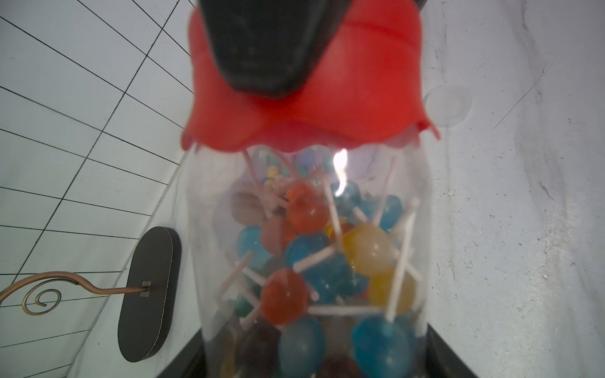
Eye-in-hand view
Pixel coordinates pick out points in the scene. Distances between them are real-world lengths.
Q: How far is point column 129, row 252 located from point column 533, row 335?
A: Approximately 0.693 metres
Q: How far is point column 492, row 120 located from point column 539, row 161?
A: Approximately 0.067 metres
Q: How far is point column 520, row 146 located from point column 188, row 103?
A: Approximately 0.594 metres
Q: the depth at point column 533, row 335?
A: Approximately 0.208 metres
